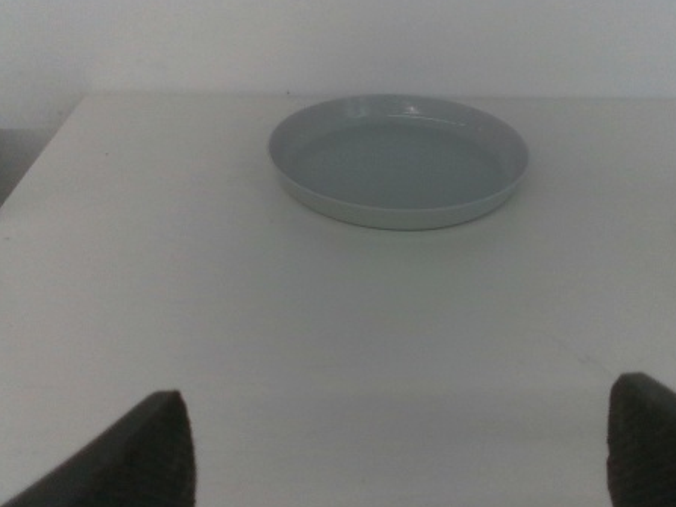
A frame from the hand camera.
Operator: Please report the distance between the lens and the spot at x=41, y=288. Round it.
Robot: The camera is 0.39 m from the spot at x=41, y=288.
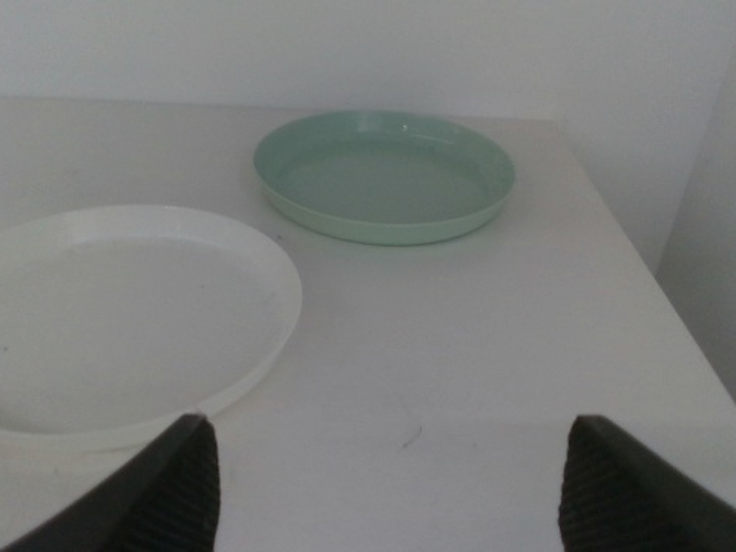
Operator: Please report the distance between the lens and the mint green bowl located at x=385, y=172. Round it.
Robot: The camera is 0.54 m from the mint green bowl located at x=385, y=172.
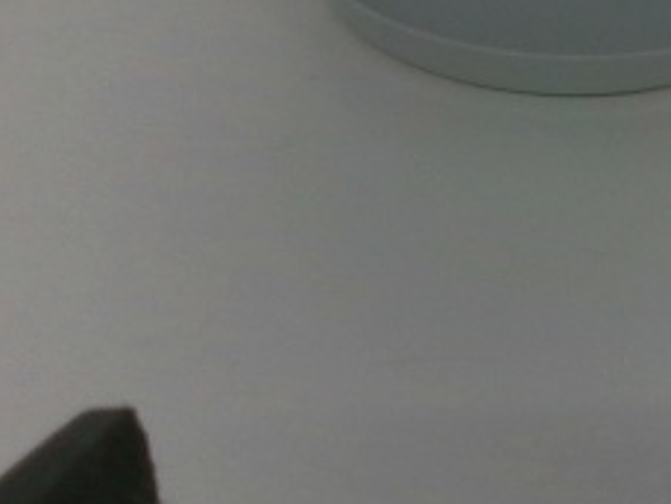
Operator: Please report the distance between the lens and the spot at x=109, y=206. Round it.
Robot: The camera is 0.40 m from the spot at x=109, y=206.
